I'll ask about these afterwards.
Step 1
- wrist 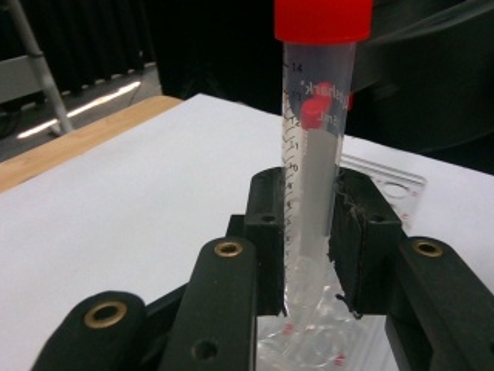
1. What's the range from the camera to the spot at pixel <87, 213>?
0.316 m
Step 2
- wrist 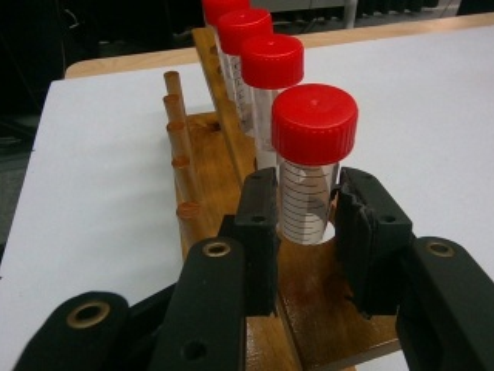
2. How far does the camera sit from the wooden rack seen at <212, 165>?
0.245 m
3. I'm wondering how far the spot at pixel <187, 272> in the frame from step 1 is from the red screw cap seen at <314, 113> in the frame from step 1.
0.211 m
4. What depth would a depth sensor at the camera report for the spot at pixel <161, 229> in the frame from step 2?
0.227 m
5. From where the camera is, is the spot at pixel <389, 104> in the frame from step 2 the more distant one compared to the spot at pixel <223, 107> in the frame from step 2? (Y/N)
Y
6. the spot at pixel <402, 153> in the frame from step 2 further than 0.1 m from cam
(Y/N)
Y
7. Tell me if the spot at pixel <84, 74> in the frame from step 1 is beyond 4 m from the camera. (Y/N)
N
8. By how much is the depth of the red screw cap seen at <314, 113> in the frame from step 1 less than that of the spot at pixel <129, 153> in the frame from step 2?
0.216 m
